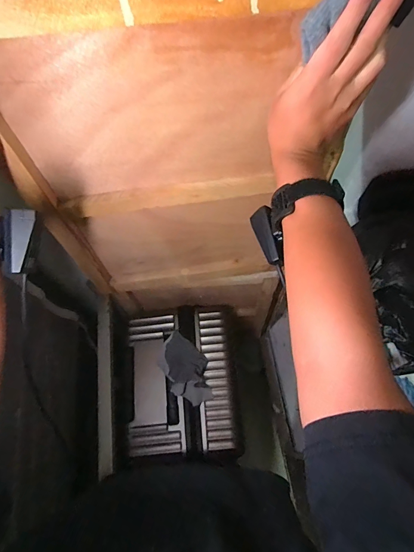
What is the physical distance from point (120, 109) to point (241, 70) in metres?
0.140

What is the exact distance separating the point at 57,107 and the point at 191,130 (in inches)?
6.02

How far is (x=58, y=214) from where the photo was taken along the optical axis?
499 millimetres

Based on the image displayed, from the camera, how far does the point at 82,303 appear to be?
92.5 cm

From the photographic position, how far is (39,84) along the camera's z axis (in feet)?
1.115

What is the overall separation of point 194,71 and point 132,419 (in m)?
0.721

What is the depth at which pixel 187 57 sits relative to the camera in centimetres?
32.9

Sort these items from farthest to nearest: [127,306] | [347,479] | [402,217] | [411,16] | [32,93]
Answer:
[127,306] → [402,217] → [411,16] → [32,93] → [347,479]

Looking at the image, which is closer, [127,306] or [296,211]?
[296,211]

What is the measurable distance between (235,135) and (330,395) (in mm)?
331

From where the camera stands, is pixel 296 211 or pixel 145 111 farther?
pixel 145 111

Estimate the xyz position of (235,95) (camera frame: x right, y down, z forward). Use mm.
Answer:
(32, -205, 377)

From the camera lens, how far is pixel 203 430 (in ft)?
2.511

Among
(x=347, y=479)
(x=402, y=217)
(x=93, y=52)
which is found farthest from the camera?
(x=402, y=217)

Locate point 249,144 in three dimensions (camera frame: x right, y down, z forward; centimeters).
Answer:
(5.6, -17.4, 44.0)

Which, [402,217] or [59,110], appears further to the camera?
[402,217]

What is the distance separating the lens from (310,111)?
1.073 ft

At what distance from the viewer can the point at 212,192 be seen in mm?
505

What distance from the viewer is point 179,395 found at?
0.785 metres

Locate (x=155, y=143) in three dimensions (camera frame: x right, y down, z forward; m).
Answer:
(-0.066, -0.170, 0.425)

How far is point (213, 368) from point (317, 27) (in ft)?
2.336

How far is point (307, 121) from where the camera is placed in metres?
0.334

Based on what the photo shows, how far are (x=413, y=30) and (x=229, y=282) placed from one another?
1.807ft
